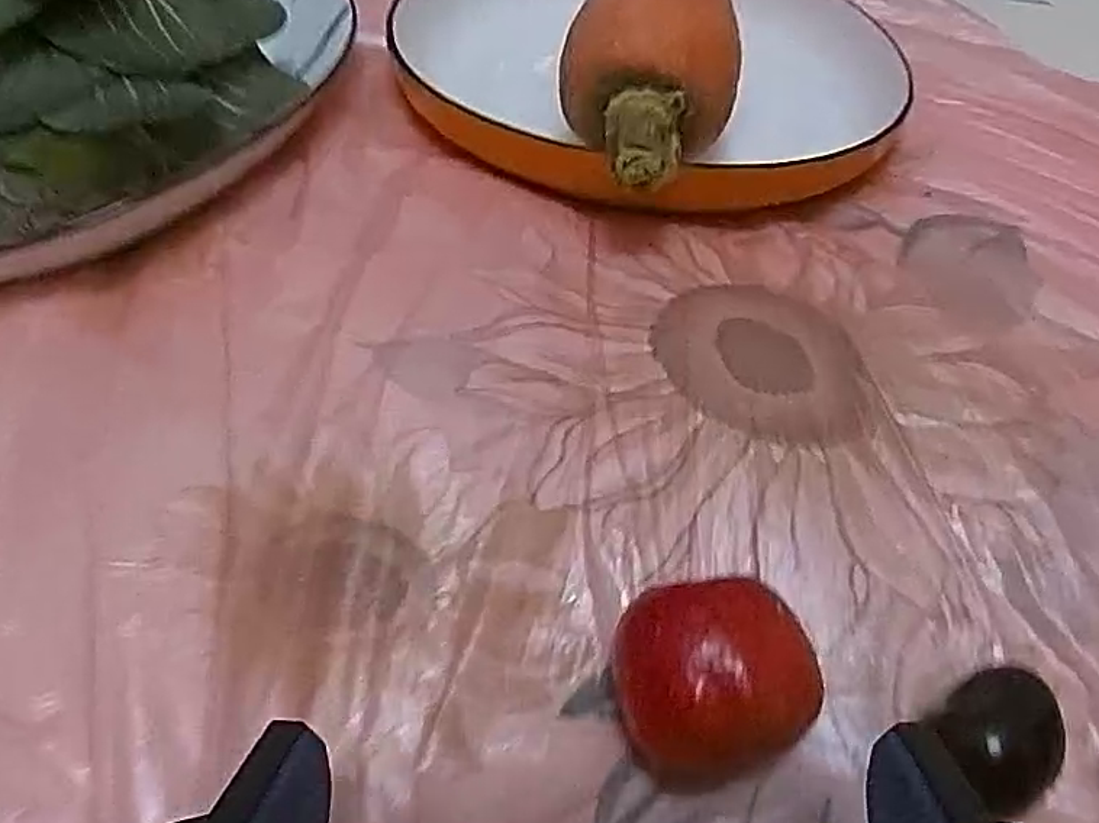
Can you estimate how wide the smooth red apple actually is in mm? 33 mm
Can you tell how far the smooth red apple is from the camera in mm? 135 mm
